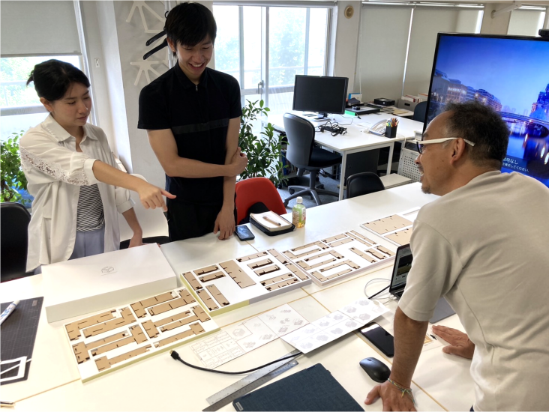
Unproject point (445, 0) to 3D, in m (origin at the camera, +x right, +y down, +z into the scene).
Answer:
(2.42, -2.92, 5.84)

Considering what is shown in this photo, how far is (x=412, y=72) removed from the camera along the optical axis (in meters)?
6.40

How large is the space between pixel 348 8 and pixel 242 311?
4672mm

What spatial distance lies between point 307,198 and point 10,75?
312 cm

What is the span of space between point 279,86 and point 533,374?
186 inches

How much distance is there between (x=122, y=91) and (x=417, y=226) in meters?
3.24

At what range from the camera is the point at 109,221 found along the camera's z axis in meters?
1.85

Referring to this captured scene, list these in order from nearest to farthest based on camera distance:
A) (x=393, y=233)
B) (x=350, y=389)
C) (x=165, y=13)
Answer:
(x=350, y=389) → (x=393, y=233) → (x=165, y=13)

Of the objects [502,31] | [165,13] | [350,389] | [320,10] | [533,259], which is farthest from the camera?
[502,31]

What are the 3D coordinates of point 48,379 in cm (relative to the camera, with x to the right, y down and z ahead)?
(-65, 50, 119)

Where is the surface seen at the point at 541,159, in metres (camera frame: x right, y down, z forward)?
(1.30, -0.23, 2.00)

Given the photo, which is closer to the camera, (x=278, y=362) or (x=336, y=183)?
(x=278, y=362)

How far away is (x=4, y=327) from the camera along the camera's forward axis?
138cm

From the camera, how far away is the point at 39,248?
171 centimetres

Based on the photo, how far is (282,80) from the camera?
524cm

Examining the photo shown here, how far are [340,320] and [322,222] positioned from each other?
80 centimetres

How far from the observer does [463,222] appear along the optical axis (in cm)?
97

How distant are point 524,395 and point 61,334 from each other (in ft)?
4.42

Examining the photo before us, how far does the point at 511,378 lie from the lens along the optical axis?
954 mm

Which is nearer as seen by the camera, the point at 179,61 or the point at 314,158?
the point at 179,61

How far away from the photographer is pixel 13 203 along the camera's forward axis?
2.01m

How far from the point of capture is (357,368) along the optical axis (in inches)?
49.8

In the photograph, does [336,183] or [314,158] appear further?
[336,183]
